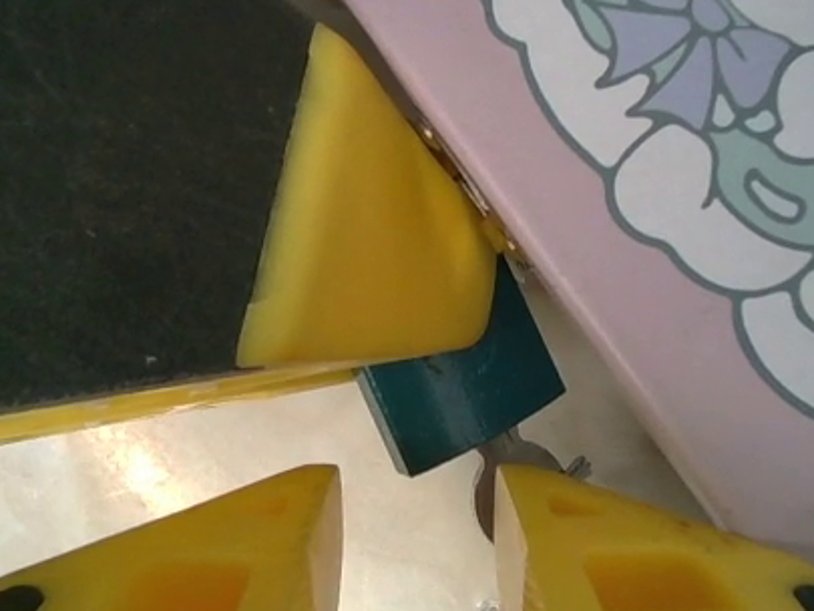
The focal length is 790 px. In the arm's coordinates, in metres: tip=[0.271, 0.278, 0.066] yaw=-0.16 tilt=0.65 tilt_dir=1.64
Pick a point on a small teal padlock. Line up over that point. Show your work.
Small teal padlock: pixel (465, 386)
Spot straight below the gripper: (469, 446)
Error right in the image: about 0.005 m
Error up in the image: about 0.013 m
Image right, in the arm's axes = (cos(yaw), sin(yaw)) = (cos(-0.16), sin(-0.16)) = (0.987, -0.159)
Image up, in the arm's axes = (-sin(yaw), cos(yaw)) = (0.159, 0.987)
Move = error right * image right + error up * image up = 0.005 * (0.987, -0.159) + 0.013 * (0.159, 0.987) = (0.007, 0.012) m
Target = tip + move = (0.271, 0.278) + (0.007, 0.012) = (0.278, 0.290) m
Length of the move = sqrt(0.007^2 + 0.012^2) = 0.014 m
Already lined up (within 0.02 m)? 0.014 < 0.02, so yes
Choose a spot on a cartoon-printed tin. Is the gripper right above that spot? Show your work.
Cartoon-printed tin: pixel (736, 75)
Spot straight below the gripper: (469, 446)
Error right in the image: about 0.034 m
Error up in the image: about 0.042 m
Image right, in the arm's axes = (cos(yaw), sin(yaw)) = (cos(-0.16), sin(-0.16)) = (0.987, -0.159)
Image up, in the arm's axes = (-sin(yaw), cos(yaw)) = (0.159, 0.987)
Move = error right * image right + error up * image up = 0.034 * (0.987, -0.159) + 0.042 * (0.159, 0.987) = (0.040, 0.036) m
Target = tip + move = (0.271, 0.278) + (0.040, 0.036) = (0.311, 0.314) m
Length of the move = sqrt(0.040^2 + 0.036^2) = 0.054 m
Lined up (within 0.02 m)? 0.054 >= 0.02, so no
